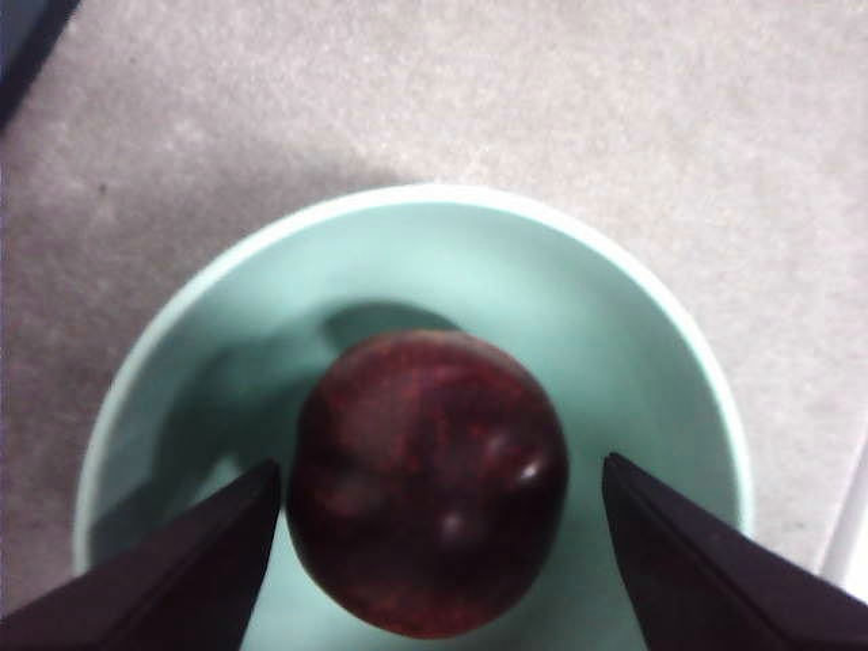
distance from fingertips to the plum seen at (427,503)	1.9 centimetres
